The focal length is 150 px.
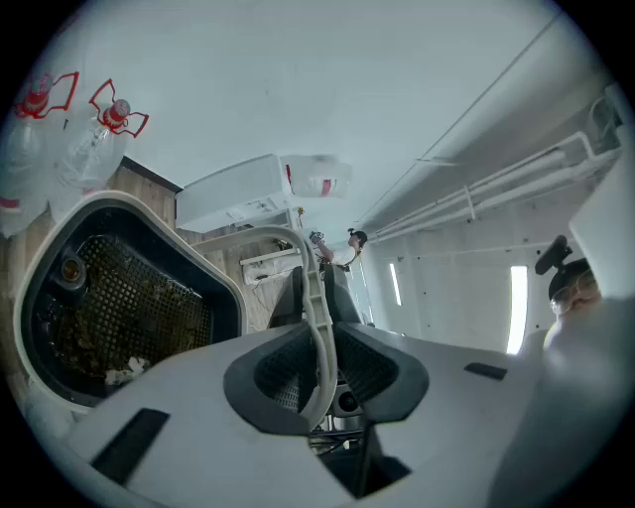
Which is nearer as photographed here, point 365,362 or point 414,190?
point 365,362

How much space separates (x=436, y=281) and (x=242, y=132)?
3.982m

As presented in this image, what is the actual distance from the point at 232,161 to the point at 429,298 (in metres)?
4.345

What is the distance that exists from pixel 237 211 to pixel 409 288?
171.64 inches

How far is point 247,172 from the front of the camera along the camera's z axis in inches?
32.06

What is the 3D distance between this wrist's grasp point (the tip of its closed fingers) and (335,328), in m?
0.011

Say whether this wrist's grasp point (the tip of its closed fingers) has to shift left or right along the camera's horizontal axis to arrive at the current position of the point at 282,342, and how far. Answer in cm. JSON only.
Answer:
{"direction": "left", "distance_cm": 3.0}

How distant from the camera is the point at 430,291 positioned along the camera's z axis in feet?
10.151

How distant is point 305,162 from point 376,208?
7.155 ft

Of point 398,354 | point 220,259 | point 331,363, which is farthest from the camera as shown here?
point 220,259

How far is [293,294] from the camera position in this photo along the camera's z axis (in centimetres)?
11.6

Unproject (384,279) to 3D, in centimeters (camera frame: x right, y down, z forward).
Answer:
(200.9, 81.2, 446.8)

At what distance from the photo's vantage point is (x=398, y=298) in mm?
4066

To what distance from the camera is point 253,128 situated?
0.599 meters

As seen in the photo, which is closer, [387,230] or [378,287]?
[387,230]

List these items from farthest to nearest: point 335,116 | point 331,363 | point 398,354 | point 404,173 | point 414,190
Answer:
point 414,190 > point 404,173 > point 335,116 > point 331,363 > point 398,354

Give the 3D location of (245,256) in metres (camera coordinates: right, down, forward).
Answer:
(-0.959, 0.038, 1.804)

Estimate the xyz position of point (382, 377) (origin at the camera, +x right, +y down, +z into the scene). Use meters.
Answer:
(0.032, 0.064, 0.061)

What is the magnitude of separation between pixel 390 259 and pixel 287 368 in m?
4.714

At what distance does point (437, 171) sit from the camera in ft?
4.825

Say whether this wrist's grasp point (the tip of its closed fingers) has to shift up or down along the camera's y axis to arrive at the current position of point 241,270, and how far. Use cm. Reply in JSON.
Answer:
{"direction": "down", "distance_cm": 14.9}

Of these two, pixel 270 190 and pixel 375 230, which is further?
pixel 375 230

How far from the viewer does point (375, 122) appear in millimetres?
710

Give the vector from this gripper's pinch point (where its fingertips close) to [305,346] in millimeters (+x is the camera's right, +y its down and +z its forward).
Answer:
(-18, 10, -17)

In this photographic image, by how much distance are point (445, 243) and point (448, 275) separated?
662 millimetres

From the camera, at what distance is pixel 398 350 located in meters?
0.063

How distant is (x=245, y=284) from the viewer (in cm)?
171.6
